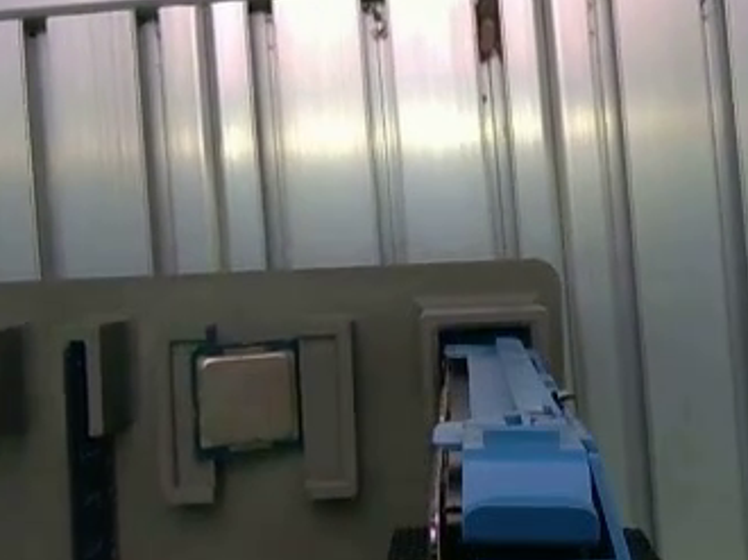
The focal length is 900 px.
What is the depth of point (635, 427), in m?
0.32
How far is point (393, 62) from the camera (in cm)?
32.0
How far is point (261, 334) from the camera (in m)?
0.30
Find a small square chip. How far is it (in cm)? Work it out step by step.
Position in the image: (252, 397)
Edges: (244, 348), (249, 450)
Span in pixels = √((249 − 244)² + (450 − 348)²) = 102 px
True span ≈ 3.4 cm
Depth = focal length × true span / span in pixels = 900 × 3.4 / 102 = 30.0 cm
